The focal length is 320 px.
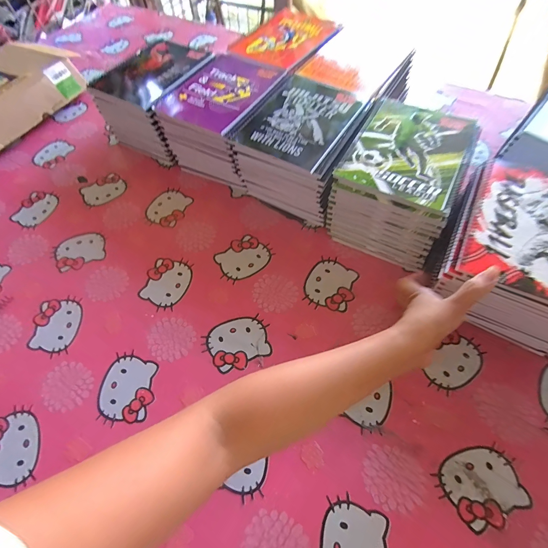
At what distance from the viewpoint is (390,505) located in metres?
0.342

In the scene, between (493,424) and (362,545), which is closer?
(362,545)

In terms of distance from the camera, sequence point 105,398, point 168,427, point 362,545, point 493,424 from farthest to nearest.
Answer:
point 105,398 > point 493,424 > point 362,545 > point 168,427

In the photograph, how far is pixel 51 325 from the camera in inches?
18.54

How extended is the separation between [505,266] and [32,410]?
59.8 centimetres

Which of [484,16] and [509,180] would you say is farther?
[484,16]

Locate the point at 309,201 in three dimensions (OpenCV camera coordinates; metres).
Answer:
(0.056, -0.115, 0.505)

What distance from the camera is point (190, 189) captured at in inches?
23.49

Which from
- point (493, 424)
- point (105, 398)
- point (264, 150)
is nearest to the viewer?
point (493, 424)

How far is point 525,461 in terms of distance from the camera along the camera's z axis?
0.356 meters

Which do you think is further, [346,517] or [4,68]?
[4,68]

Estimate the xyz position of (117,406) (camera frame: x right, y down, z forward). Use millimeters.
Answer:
(-200, 170, 408)

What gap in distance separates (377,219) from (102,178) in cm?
52.9

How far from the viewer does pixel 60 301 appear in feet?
1.600

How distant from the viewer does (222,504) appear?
34.9 cm

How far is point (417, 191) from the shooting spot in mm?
417

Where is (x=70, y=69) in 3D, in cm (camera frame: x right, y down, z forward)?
(-46.1, -46.3, 72.3)

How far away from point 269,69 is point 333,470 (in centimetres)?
63.7

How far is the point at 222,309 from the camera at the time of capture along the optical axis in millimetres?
467

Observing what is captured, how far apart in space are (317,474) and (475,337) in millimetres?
274

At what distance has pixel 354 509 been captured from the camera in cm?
34.2

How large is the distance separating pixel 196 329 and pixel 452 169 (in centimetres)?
41.6

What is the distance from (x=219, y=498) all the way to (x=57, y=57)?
893mm
